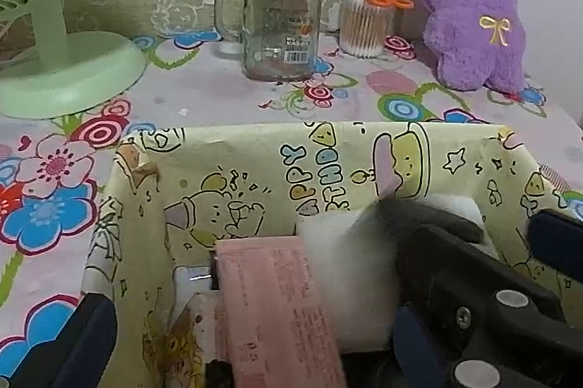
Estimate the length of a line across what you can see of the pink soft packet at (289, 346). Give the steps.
Real span ≈ 3.8 cm
Opposite edges: (230, 356), (335, 340)
Span in pixels = √((335 - 230)² + (356 - 340)²) = 106 px
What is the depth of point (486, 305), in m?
0.072
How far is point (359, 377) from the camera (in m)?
0.144
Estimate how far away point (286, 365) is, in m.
0.144
